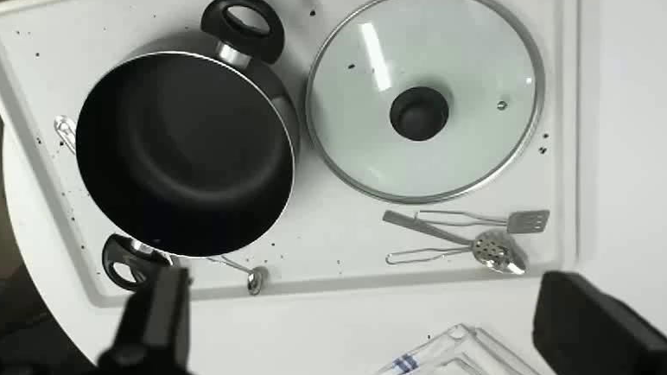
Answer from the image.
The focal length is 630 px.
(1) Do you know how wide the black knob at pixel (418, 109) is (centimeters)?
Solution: About 5.9cm, judging by the image.
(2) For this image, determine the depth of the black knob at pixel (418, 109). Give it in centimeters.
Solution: Roughly 64.6cm.
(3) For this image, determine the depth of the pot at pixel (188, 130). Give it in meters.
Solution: It's 0.784m away.
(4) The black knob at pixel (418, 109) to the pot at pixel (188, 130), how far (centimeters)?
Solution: I get 28.2cm.
